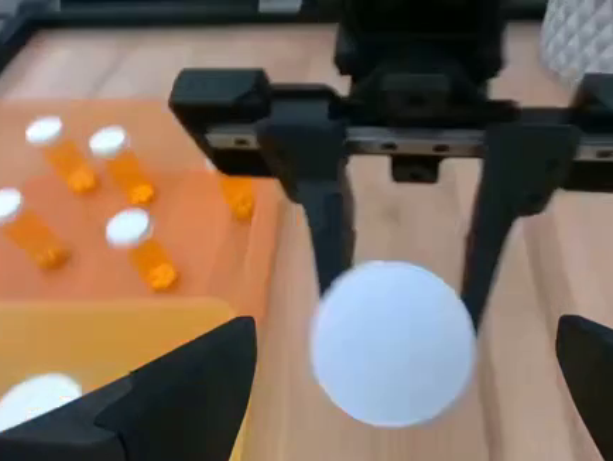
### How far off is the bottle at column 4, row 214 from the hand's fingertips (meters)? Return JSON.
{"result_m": 0.310}

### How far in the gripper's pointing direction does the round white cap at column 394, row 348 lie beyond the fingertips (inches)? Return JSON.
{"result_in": 0.4}

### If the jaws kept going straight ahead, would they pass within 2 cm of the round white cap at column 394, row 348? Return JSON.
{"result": true}

